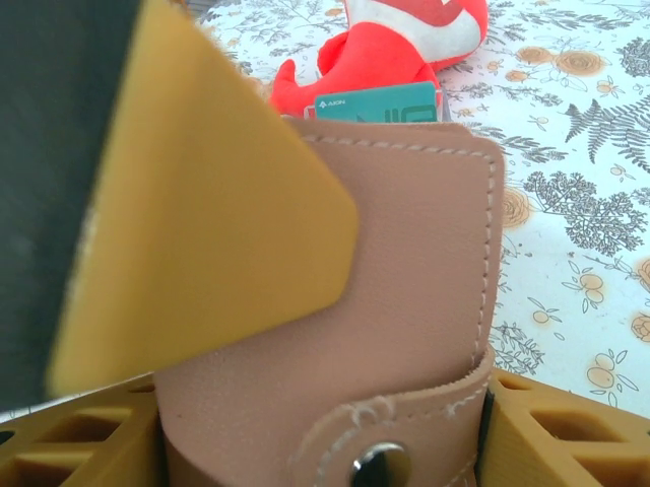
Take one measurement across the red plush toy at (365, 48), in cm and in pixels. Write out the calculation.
Actual size: about 18.8 cm
Endpoints: (280, 67), (487, 22)
Size in the image = sqrt((487 - 280)^2 + (67 - 22)^2) = 212 px
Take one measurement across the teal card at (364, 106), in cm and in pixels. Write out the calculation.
Actual size: about 8.6 cm
Endpoints: (315, 110), (435, 101)
Size in the image = sqrt((435 - 315)^2 + (110 - 101)^2) = 120 px
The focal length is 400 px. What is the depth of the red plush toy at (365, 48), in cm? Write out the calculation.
Depth = focal length * actual size / size in the image = 400 * 18.8 / 212 = 35.5 cm
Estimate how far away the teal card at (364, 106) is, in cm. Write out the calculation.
Depth = focal length * actual size / size in the image = 400 * 8.6 / 120 = 28.7 cm
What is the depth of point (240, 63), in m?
0.475
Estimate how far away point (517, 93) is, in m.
0.363
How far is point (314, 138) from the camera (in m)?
0.061
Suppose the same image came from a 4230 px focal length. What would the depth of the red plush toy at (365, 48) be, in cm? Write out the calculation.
Depth = focal length * actual size / size in the image = 4230 * 18.8 / 212 = 375.1 cm
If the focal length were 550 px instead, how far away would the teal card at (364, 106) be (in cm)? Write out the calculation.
Depth = focal length * actual size / size in the image = 550 * 8.6 / 120 = 39.4 cm
